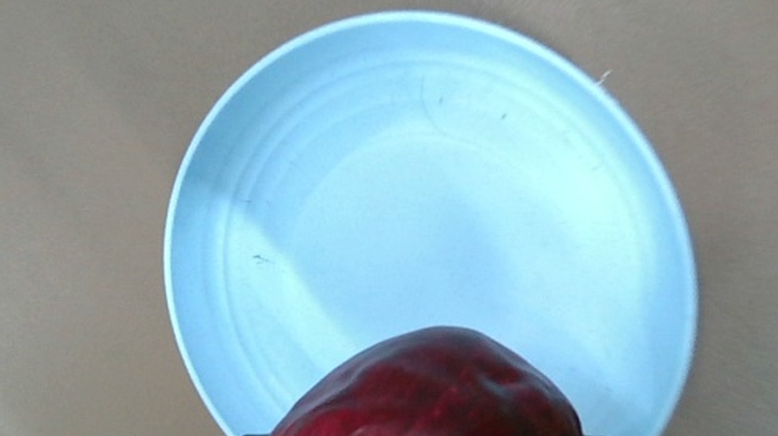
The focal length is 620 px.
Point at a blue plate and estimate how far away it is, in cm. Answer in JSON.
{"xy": [411, 169], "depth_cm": 23.4}
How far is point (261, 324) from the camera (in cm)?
25.8
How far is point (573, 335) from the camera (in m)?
0.229
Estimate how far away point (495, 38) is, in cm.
20.1
